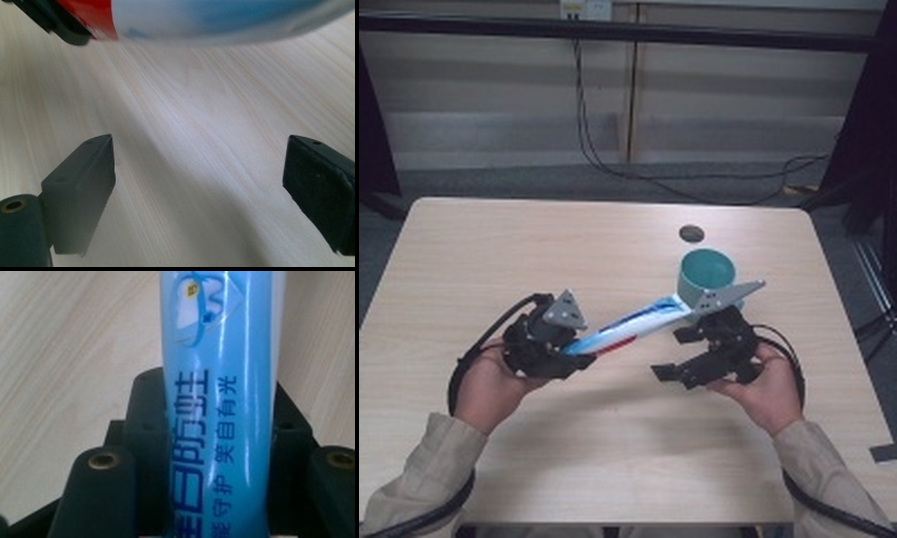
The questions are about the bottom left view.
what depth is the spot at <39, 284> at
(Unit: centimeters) Approx. 22.7 cm
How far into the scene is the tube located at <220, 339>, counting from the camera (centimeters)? Approx. 7.3 cm
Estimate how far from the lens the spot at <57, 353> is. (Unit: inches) Approx. 8.3 in
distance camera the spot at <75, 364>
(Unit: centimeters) Approx. 20.9 cm
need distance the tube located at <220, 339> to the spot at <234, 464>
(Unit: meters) Approx. 0.024 m
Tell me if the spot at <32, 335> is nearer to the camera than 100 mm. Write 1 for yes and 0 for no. 0
